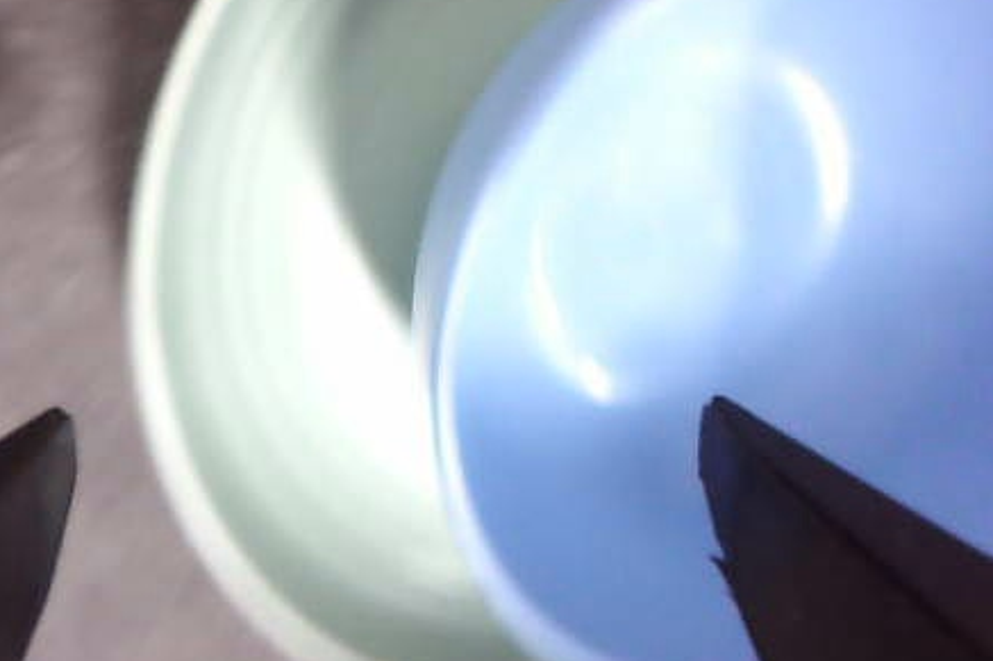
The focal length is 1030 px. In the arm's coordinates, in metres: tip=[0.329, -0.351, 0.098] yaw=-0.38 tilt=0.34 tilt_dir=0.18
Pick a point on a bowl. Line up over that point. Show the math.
Bowl: pixel (782, 273)
Spot straight below the gripper: (293, 290)
Error right in the picture ≈ 0.098 m
Error up in the picture ≈ -0.004 m
Picture right, in the arm's axes = (cos(yaw), sin(yaw)) = (cos(-0.38), sin(-0.38)) = (0.929, -0.371)
Picture up, in the arm's axes = (-sin(yaw), cos(yaw)) = (0.371, 0.929)
Move = error right · picture right + error up · picture up = 0.098 · (0.929, -0.371) + (-0.004) · (0.371, 0.929) = (0.090, -0.040) m
New position = tip + move = (0.329, -0.351) + (0.090, -0.040) = (0.419, -0.391) m
Length of the move = √(0.090² + (-0.040)²) = 0.098 m
Lined up to begin with (within 0.02 m)? 0.098 ≥ 0.02, so no
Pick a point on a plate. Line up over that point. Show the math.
Plate: pixel (262, 323)
Spot straight below the gripper: (293, 290)
Error right in the picture ≈ -0.006 m
Error up in the picture ≈ -0.006 m
Picture right, in the arm's axes = (cos(yaw), sin(yaw)) = (cos(-0.38), sin(-0.38)) = (0.929, -0.371)
Picture up, in the arm's axes = (-sin(yaw), cos(yaw)) = (0.371, 0.929)
Move = error right · picture right + error up · picture up = -0.006 · (0.929, -0.371) + (-0.006) · (0.371, 0.929) = (-0.008, -0.003) m
New position = tip + move = (0.329, -0.351) + (-0.008, -0.003) = (0.321, -0.354) m
Length of the move = √((-0.008)² + (-0.003)²) = 0.009 m
Lined up to begin with (within 0.02 m)? 0.009 < 0.02, so yes
